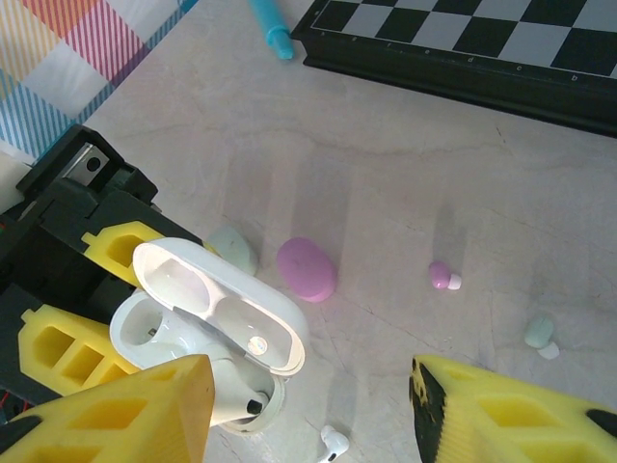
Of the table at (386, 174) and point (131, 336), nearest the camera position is point (131, 336).
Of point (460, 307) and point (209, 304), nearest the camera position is point (209, 304).
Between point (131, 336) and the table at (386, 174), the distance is 11.2 in.
